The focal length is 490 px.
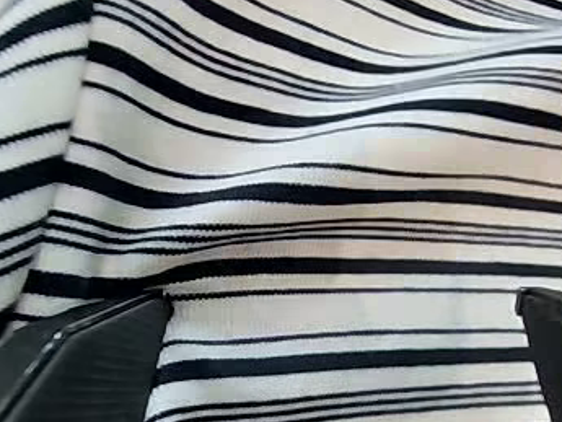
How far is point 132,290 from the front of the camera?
97mm

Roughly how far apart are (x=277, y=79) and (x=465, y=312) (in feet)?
0.218

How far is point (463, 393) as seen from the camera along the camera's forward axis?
0.101 meters

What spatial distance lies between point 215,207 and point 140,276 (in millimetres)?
19

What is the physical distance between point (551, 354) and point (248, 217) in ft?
0.204

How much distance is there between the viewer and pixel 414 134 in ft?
0.362

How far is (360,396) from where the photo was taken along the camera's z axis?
0.097 meters

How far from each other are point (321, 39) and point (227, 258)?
0.186 ft

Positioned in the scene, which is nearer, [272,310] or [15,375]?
[15,375]

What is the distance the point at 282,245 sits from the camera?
103 mm

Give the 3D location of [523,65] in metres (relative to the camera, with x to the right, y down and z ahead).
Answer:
(0.061, -0.036, 0.122)

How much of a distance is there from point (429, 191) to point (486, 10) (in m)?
0.059

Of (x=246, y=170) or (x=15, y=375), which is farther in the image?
(x=246, y=170)

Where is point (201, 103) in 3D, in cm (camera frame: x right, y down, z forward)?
(-1.7, -2.3, 11.4)

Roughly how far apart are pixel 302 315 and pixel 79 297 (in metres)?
0.041

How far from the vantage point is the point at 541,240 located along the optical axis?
11.0cm

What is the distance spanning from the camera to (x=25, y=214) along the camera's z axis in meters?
0.093

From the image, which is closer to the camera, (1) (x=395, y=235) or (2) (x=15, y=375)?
(2) (x=15, y=375)

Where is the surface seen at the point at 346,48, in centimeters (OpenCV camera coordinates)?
(1.6, -3.8, 12.2)

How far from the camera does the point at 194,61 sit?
4.29 inches

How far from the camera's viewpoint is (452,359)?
102mm
